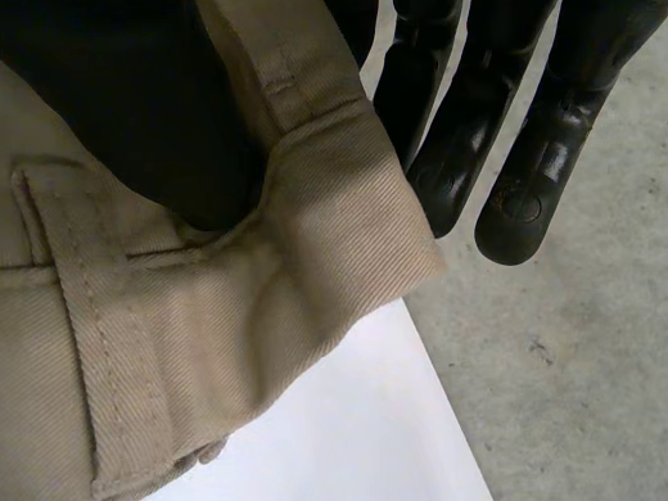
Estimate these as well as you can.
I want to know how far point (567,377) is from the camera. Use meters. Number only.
0.492
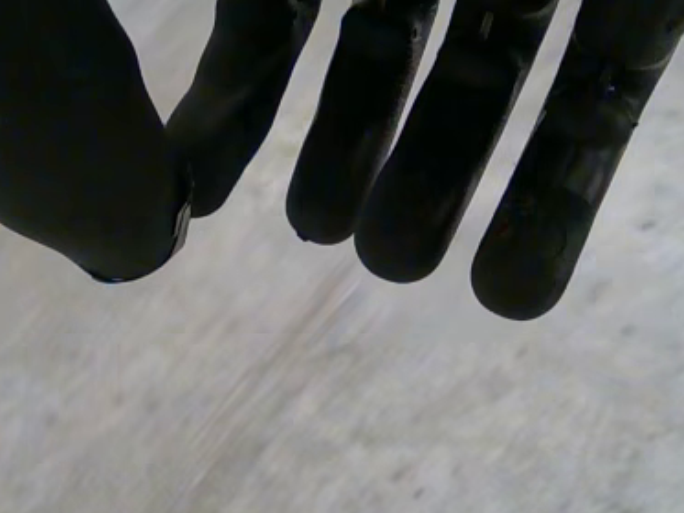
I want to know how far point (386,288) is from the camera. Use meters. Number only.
0.679
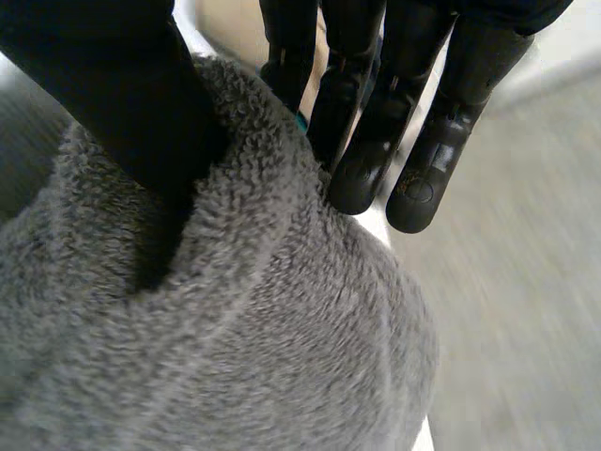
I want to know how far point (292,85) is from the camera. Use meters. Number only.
0.140
